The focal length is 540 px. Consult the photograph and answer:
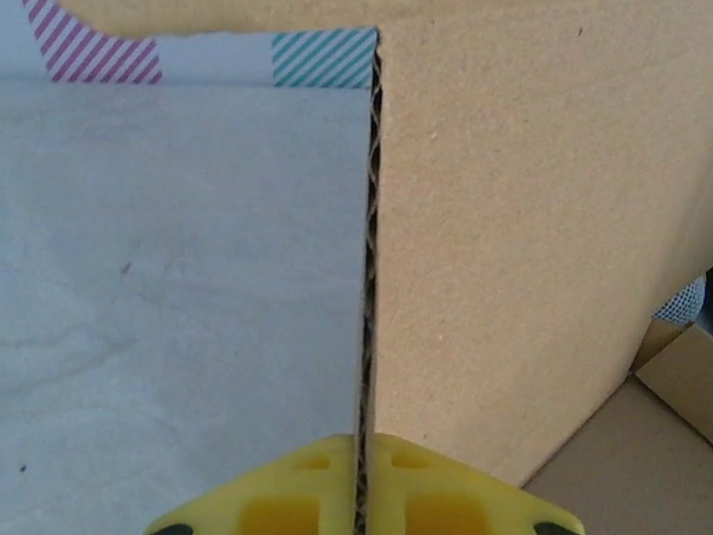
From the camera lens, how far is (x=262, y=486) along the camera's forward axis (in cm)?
7.3

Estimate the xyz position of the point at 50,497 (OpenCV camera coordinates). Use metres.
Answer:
(-0.128, 0.096, 0.225)

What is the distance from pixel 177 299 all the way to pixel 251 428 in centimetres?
8.6

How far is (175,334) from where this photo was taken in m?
0.28

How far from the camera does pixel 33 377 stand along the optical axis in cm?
25.9

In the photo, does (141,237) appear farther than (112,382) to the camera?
Yes

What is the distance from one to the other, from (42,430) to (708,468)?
304mm

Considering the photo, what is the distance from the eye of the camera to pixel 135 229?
32.4 cm

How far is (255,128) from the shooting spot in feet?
1.30

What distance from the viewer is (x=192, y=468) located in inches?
9.33

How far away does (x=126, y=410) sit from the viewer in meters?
0.25

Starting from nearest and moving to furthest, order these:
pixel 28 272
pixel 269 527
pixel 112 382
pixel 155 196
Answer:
pixel 269 527 → pixel 112 382 → pixel 28 272 → pixel 155 196

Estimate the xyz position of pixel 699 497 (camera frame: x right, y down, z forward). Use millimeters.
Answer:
(151, 101, 236)

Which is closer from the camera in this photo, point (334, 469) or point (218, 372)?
point (334, 469)

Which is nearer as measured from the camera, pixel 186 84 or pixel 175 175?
pixel 175 175

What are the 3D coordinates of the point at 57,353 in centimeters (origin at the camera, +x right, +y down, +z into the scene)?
(-14.9, 4.3, 26.8)

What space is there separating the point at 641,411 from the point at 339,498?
0.24m

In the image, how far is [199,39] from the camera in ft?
1.33

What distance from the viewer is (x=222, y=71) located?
0.43 metres

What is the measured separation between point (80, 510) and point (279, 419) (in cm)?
8.9

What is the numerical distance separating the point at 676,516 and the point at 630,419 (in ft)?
0.15

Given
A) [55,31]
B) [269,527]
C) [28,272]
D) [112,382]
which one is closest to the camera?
[269,527]

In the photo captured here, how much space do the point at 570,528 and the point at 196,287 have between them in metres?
0.26
